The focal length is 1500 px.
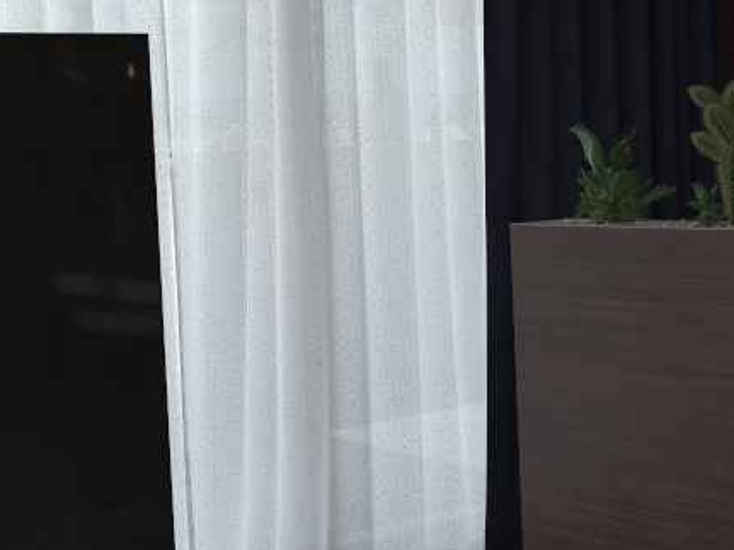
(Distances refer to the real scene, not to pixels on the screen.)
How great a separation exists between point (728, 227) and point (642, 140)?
159 cm

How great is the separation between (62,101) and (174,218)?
5.33 feet

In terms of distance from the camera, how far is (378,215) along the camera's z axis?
3.80 metres

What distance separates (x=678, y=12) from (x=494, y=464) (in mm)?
1412

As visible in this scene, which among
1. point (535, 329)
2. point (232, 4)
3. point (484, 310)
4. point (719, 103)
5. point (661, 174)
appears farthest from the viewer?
point (661, 174)

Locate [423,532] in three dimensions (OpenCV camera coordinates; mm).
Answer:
(142, 654, 3877)

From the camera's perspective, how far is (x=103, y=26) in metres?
3.29

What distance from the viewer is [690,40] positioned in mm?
4415

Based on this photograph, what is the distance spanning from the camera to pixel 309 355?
364 centimetres

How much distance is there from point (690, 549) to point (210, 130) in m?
1.45

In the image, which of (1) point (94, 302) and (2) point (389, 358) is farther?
(2) point (389, 358)

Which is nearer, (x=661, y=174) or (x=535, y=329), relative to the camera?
(x=535, y=329)

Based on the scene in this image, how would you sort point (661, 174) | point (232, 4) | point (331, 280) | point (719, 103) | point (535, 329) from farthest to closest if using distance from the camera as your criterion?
point (661, 174) → point (331, 280) → point (232, 4) → point (535, 329) → point (719, 103)

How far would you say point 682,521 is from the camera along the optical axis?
2.77 m

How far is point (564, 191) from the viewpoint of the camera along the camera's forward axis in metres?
4.10

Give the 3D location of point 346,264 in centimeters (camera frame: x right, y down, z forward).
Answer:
(-5, -3, 372)

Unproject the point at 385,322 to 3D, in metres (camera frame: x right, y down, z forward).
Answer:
(0.05, 0.12, 3.82)

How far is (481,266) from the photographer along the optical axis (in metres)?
3.94

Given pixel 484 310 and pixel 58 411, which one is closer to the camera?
pixel 58 411

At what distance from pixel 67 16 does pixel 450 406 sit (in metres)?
1.43

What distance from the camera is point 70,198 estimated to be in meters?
1.79

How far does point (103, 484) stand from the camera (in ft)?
6.02

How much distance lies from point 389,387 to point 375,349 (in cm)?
10
